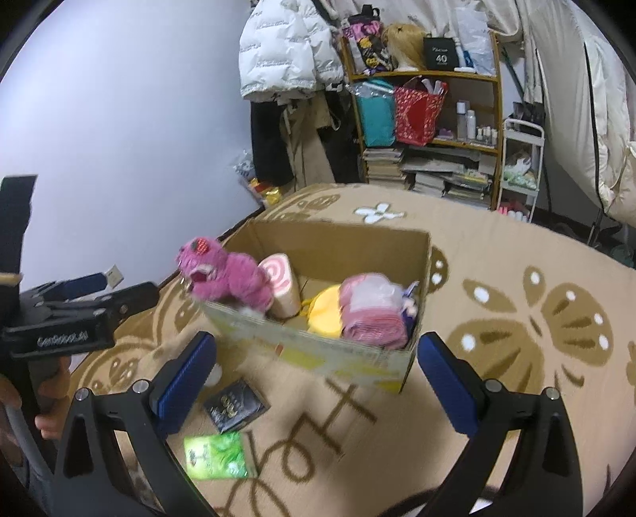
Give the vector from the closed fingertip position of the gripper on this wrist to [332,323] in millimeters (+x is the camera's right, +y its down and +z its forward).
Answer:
(15, 29, 132)

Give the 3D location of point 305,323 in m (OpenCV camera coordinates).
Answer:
(-0.016, 0.079, 0.319)

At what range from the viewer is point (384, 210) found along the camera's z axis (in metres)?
0.500

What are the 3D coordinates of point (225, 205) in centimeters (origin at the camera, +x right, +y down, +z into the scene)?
(-51.1, -32.2, 127.4)

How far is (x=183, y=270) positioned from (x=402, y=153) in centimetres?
112.7

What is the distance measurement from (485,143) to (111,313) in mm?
1246

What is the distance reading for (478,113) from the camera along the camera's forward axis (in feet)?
2.732

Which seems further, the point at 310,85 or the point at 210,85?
the point at 210,85

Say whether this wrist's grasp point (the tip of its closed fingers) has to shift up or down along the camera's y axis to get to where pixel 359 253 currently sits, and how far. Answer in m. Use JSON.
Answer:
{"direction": "up", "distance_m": 0.050}

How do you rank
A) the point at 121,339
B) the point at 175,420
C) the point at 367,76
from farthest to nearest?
the point at 367,76 > the point at 121,339 > the point at 175,420

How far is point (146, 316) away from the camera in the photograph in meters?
0.402

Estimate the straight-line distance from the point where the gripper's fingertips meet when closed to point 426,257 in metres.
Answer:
0.151

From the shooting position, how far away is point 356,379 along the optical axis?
227 mm

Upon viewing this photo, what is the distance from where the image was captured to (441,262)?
35.2 centimetres

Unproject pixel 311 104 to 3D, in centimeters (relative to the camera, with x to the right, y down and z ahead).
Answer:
(-2.9, -78.4, 102.4)

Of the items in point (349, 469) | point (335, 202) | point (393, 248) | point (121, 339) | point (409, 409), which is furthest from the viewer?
point (335, 202)

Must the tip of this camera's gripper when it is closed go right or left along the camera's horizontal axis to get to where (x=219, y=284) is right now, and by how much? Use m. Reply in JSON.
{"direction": "left", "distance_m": 0.102}

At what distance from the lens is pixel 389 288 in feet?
0.673

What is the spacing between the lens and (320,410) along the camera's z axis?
0.231m

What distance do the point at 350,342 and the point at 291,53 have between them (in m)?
0.999

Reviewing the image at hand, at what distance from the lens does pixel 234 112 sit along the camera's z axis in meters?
1.087

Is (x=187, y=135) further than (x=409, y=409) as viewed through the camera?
Yes

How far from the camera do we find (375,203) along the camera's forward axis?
1.749 feet

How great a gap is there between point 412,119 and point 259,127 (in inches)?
27.65

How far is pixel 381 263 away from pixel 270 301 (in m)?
0.142

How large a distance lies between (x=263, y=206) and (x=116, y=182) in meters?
0.905
